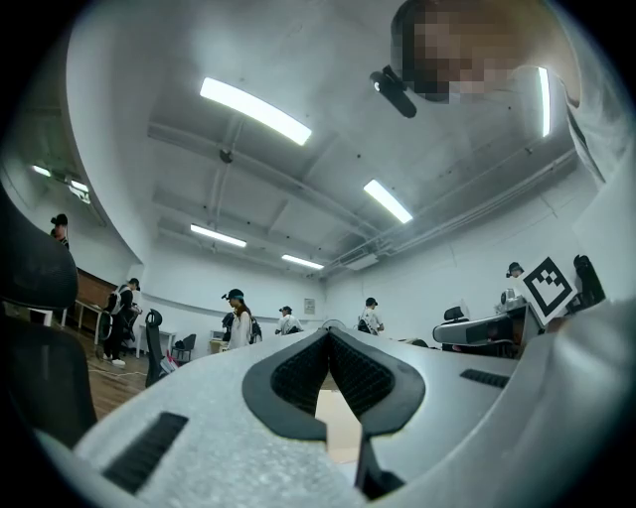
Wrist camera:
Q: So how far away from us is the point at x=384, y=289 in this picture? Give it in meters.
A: About 3.827 m.
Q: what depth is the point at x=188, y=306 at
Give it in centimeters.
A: About 287.2 cm.
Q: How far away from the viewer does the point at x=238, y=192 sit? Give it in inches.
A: About 103.3 in.
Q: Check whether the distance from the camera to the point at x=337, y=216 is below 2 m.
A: No.
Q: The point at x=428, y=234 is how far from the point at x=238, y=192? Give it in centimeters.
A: About 410.1 cm.
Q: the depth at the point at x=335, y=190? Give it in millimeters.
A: About 2881 mm.
